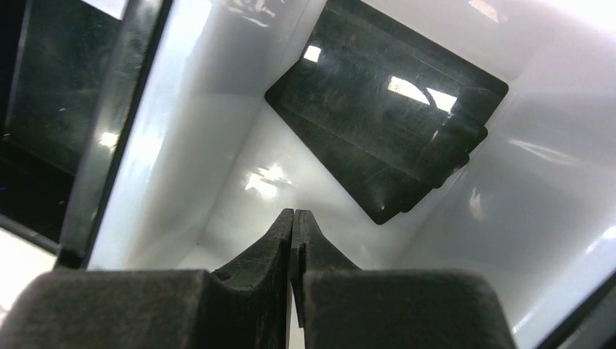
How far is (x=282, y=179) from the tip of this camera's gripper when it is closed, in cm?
2.2

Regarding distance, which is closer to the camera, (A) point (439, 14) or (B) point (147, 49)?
(B) point (147, 49)

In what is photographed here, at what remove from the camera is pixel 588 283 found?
0.094 meters

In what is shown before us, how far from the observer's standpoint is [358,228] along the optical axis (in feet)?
0.536

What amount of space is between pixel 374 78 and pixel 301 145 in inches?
1.80

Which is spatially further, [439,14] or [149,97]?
[439,14]

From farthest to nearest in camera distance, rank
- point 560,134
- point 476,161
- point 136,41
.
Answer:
point 476,161 > point 560,134 > point 136,41

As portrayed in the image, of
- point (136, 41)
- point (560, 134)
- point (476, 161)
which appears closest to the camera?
point (136, 41)

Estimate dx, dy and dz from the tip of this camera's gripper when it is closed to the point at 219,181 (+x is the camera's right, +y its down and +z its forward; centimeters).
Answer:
(-3.7, -1.6, 0.2)

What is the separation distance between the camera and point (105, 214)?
87 millimetres

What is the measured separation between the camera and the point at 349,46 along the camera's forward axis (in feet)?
0.457

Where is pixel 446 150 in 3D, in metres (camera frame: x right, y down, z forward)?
(0.064, -0.012, 0.147)

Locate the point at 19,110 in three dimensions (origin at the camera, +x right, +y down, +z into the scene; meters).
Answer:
(-0.156, -0.036, 0.167)

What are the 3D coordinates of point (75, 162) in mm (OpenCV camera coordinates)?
(-130, -8, 172)

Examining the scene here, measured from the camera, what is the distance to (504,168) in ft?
0.432

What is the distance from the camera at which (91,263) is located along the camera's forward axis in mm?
93

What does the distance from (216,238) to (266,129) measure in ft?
0.226

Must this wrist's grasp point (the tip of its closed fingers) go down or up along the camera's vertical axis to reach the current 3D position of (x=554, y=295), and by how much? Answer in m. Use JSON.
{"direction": "down", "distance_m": 0.019}

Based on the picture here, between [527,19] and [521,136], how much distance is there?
4.8 centimetres

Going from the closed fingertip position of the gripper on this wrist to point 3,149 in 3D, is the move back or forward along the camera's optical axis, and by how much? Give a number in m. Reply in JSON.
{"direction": "forward", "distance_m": 0.023}

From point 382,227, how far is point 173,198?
4.02 inches

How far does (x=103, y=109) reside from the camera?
0.078 metres

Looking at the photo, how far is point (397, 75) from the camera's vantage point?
5.54 inches

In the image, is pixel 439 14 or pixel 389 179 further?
pixel 389 179

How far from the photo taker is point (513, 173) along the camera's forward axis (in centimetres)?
12.7

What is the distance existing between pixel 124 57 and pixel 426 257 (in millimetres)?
144

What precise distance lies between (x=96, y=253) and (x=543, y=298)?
5.44 inches
